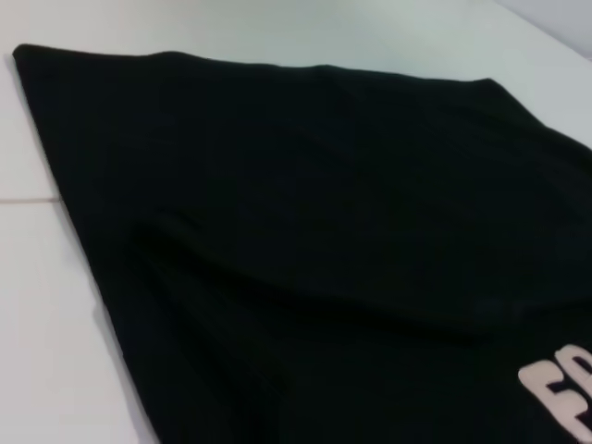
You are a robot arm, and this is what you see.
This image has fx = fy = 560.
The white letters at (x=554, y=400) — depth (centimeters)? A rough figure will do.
approximately 30 centimeters
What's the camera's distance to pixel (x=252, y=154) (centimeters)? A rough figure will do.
approximately 40 centimeters
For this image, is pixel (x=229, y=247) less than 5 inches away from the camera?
no
